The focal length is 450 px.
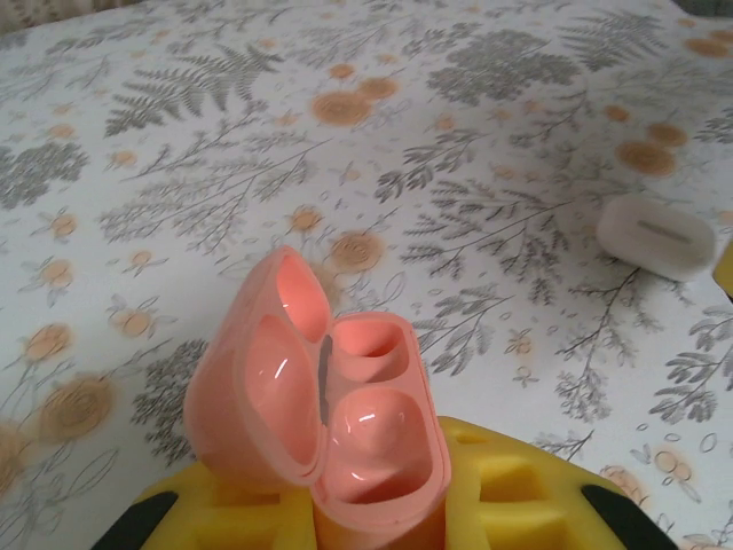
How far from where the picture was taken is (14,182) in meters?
0.270

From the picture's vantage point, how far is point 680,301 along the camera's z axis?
23.3 cm

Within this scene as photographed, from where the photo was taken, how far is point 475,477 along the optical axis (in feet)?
0.221

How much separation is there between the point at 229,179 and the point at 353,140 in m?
0.089

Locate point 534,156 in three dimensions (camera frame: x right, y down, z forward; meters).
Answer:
(0.113, -0.082, 0.306)

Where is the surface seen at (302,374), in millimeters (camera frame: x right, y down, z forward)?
(-12, 17, 77)

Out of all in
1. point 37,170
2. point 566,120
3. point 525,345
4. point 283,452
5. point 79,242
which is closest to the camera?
point 283,452

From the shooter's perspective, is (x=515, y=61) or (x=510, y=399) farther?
(x=515, y=61)

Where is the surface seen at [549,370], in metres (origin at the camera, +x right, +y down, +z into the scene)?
(0.082, 0.044, 0.205)

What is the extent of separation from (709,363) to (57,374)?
0.300 metres

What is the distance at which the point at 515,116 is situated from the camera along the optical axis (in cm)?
33.6

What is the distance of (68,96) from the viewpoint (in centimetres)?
33.0

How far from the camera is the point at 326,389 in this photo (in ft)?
0.265

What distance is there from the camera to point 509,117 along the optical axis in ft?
1.097

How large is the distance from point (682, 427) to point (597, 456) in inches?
1.69

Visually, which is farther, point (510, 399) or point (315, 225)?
point (315, 225)

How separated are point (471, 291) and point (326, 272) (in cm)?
7.6

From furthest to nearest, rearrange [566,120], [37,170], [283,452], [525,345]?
[566,120]
[37,170]
[525,345]
[283,452]

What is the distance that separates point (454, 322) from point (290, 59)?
284mm

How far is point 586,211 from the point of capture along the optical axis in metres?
0.273

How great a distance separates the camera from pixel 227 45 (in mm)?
389

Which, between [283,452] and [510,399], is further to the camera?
[510,399]

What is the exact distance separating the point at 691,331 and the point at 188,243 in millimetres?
266
